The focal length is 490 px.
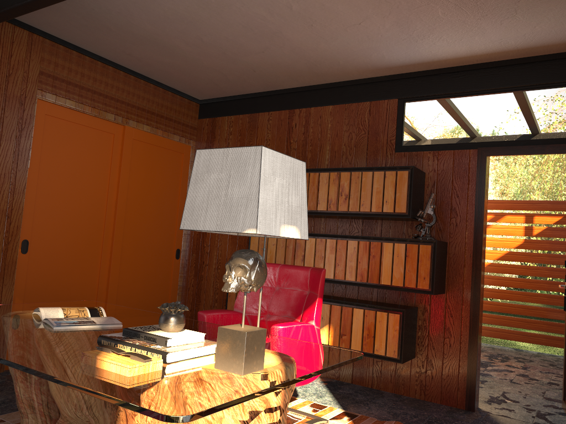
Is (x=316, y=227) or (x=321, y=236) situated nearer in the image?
(x=321, y=236)

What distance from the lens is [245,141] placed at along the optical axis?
489 centimetres

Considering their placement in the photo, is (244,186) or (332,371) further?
(332,371)

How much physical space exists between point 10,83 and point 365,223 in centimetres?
292

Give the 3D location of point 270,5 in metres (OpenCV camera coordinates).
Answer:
(-0.08, -1.30, 3.09)

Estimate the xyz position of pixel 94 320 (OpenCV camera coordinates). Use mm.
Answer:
(-875, 505, 2280)

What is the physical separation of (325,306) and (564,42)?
98.6 inches

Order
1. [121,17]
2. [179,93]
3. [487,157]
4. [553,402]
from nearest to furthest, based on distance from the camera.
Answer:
[121,17] < [487,157] < [553,402] < [179,93]

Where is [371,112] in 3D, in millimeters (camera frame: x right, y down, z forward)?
(753, -848, 4189)

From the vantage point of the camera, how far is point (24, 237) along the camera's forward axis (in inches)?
147

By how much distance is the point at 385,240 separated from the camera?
3697 millimetres

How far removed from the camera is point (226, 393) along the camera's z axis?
1.39 meters

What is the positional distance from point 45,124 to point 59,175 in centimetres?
41

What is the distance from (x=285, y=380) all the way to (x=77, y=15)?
10.0 feet

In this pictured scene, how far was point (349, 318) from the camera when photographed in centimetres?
376

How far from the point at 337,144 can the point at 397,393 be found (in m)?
2.12

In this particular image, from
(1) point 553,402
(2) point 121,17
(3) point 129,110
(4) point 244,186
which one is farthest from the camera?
(3) point 129,110

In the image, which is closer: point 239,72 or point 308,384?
point 308,384

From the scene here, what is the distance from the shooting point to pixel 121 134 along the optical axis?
448 cm

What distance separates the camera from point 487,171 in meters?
3.71

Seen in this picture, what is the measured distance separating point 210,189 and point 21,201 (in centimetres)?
270

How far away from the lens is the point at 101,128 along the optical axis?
429 cm

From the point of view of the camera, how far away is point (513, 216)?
6478 mm
